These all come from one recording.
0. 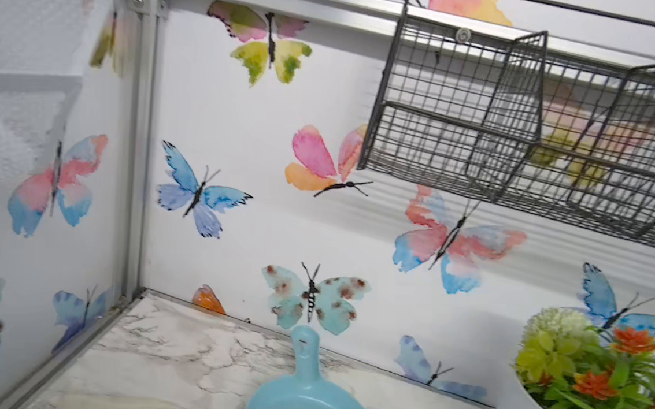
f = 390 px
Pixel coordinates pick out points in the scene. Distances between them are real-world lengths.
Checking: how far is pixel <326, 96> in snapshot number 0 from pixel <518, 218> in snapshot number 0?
264 millimetres

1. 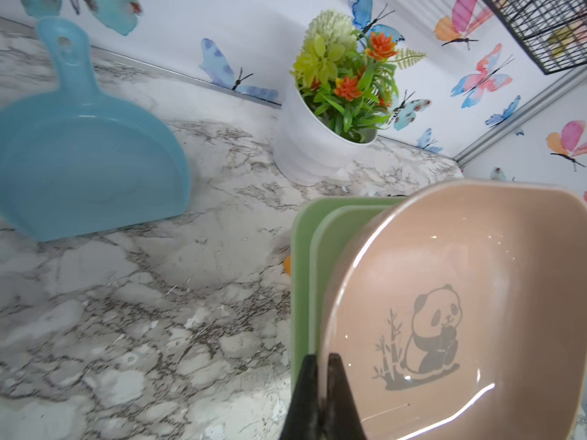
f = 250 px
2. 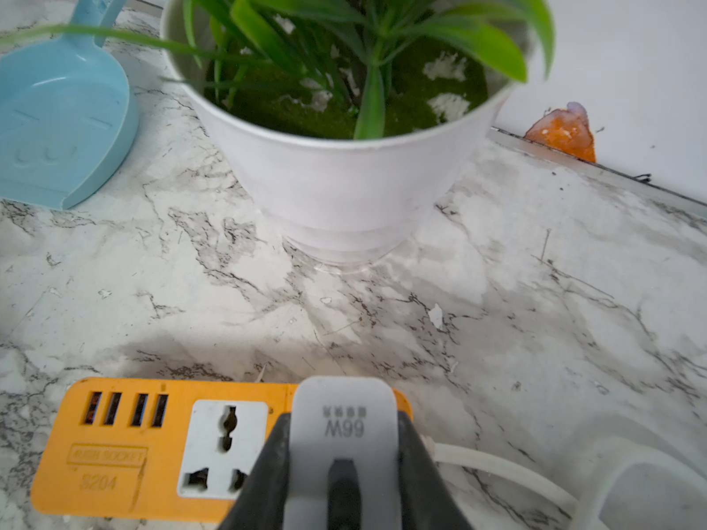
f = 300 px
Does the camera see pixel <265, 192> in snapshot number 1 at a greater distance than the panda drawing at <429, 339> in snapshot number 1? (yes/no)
Yes

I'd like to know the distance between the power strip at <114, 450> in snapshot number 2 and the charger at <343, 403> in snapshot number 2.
111 millimetres

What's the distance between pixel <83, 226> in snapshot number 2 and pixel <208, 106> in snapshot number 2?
186 millimetres

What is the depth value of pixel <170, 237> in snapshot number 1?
265 millimetres

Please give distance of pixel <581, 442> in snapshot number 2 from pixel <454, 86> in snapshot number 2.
171 millimetres

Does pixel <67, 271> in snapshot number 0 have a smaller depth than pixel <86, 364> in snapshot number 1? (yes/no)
No

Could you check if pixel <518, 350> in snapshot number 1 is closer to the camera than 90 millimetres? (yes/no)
No

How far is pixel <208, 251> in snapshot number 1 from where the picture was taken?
276 millimetres

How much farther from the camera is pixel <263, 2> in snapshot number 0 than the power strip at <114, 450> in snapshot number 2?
313 millimetres

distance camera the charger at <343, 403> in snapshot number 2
81 millimetres

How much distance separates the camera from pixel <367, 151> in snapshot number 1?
515 millimetres

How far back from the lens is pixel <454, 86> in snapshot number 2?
125 millimetres

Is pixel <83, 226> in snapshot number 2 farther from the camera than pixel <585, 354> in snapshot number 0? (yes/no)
No

